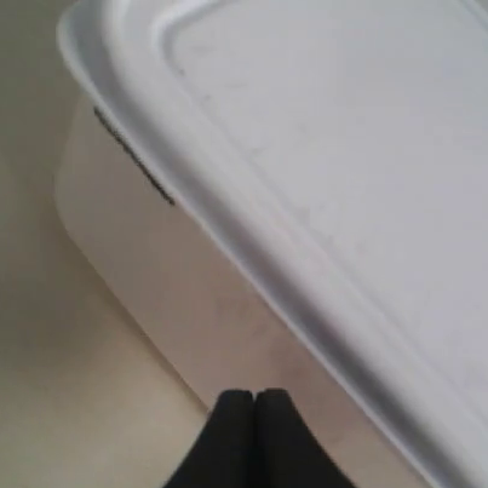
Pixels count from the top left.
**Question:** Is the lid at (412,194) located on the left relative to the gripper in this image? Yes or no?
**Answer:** No

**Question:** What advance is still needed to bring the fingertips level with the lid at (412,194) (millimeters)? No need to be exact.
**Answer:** Approximately 42 mm

